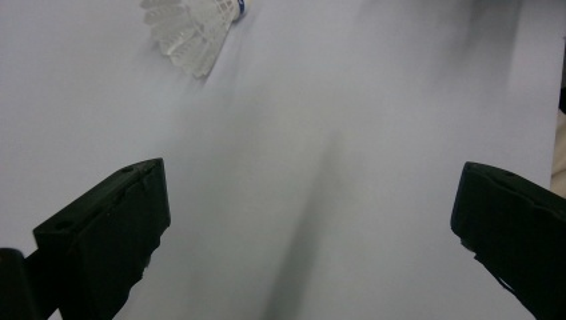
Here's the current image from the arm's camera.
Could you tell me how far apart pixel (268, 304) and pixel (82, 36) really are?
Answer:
253 millimetres
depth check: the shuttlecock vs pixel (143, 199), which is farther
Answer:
the shuttlecock
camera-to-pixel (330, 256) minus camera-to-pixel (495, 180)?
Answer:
116 millimetres
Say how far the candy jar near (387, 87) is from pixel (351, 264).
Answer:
I can't find the candy jar in this picture.
